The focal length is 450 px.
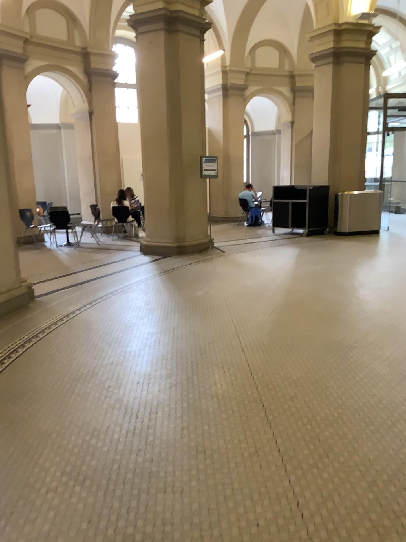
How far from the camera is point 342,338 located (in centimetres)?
400

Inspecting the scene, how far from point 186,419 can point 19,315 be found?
2883mm

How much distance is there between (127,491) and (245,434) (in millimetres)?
746

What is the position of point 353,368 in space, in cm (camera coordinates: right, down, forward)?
(112, 74, 338)

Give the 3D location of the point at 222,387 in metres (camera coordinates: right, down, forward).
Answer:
(0.13, 0.81, 3.12)

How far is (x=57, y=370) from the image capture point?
3459 millimetres

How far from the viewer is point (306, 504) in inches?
78.9

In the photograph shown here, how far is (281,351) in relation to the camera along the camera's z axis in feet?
12.2

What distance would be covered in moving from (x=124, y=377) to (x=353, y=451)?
1.67 m

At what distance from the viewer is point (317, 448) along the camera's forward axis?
7.88ft

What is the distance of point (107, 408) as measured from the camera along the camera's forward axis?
2.87 metres

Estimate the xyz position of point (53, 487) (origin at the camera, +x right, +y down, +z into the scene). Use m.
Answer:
(-0.72, 1.03, 2.15)

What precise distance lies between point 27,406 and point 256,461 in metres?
1.54

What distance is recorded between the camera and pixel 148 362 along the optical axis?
3.59 meters

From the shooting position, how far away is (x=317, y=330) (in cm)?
422

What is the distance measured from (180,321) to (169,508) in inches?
103

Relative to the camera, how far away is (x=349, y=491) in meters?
2.08
